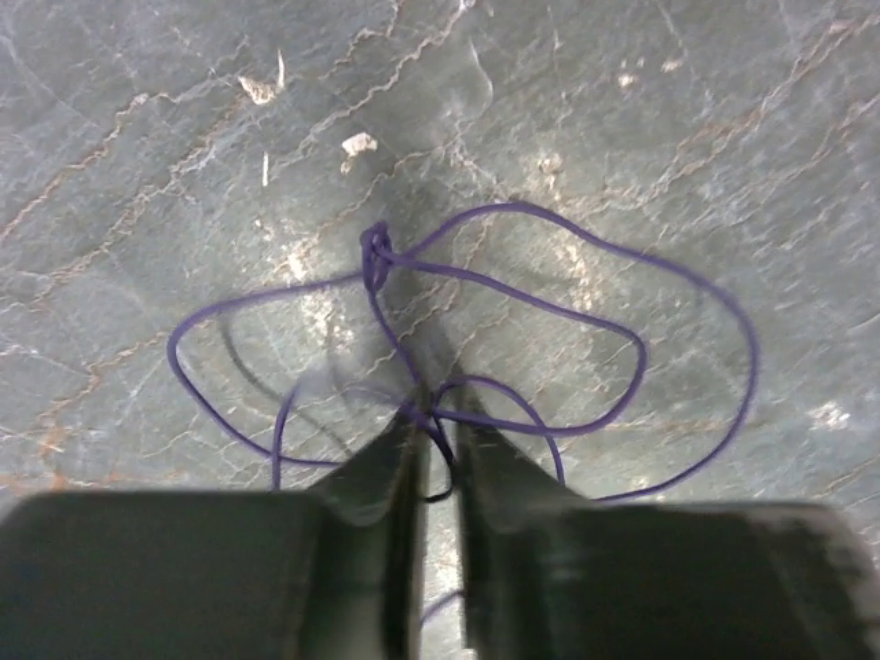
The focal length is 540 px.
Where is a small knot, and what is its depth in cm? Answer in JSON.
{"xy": [374, 239], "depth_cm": 13.5}
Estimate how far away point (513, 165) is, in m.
0.13
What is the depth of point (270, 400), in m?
0.15
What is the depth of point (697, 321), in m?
0.15
